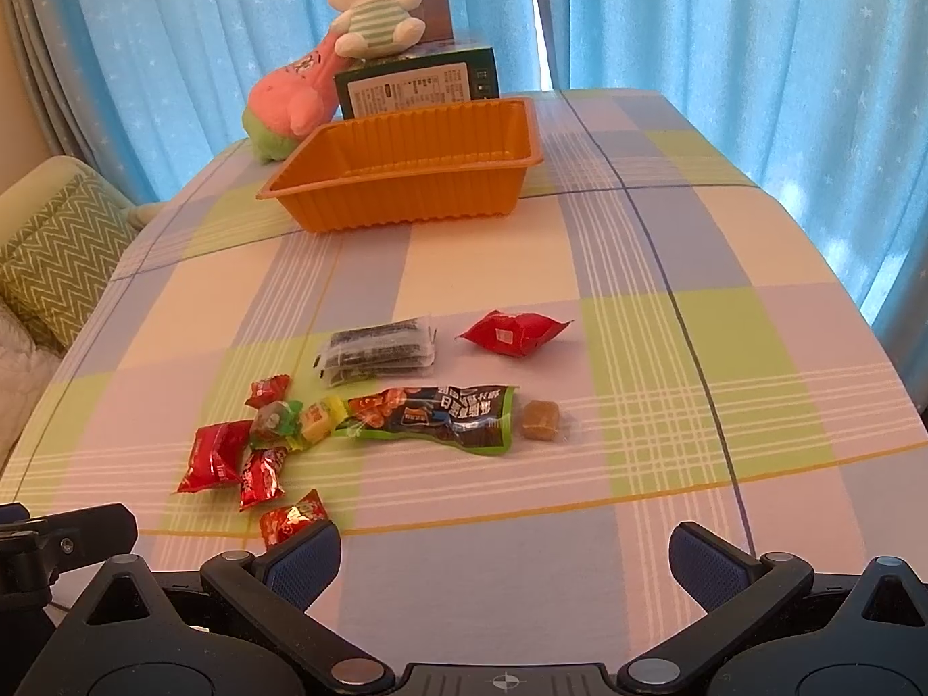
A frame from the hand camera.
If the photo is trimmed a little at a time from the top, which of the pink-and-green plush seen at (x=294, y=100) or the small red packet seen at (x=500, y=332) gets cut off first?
the pink-and-green plush
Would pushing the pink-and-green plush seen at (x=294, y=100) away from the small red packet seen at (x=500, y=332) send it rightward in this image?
no
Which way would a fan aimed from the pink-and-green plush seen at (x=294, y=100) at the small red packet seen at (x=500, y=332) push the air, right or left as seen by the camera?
right
